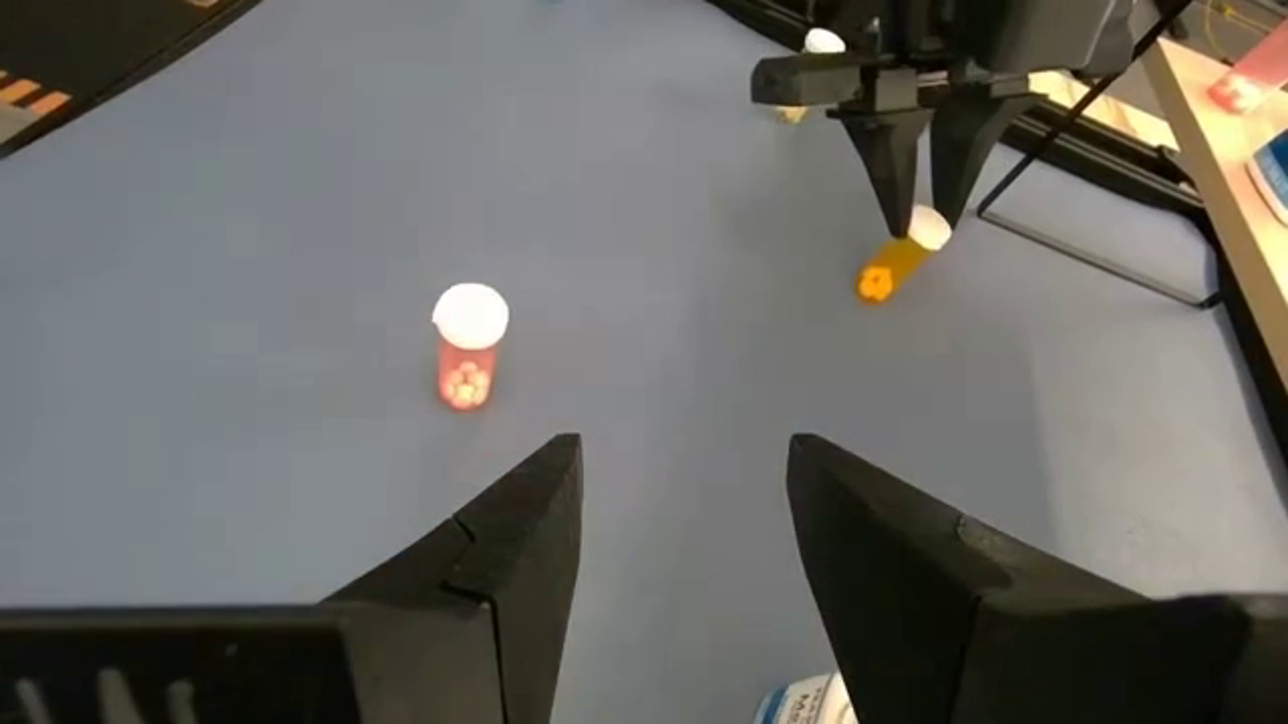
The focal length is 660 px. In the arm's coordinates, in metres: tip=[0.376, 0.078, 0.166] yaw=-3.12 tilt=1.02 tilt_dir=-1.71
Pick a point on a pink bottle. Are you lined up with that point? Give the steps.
Pink bottle: pixel (467, 346)
Where the gripper would land if lowered vertically: (551, 676)
Gap right in the picture ≈ -0.048 m
Gap up in the picture ≈ 0.100 m
Picture right, in the arm's axes = (cos(yaw), sin(yaw)) = (cos(-3.12), sin(-3.12)) = (-1.000, -0.022)
Picture up, in the arm's axes = (-sin(yaw), cos(yaw)) = (0.022, -1.000)
Move = gap right × picture right + gap up × picture up = -0.048 × (-1.000, -0.022) + 0.100 × (0.022, -1.000) = (0.050, -0.099) m
Goal = tip + move = (0.376, 0.078) + (0.050, -0.099) = (0.426, -0.021) m
Length of the move = √(0.050² + (-0.099)²) = 0.111 m
Lined up (within 0.02 m)? 0.111 ≥ 0.02, so no
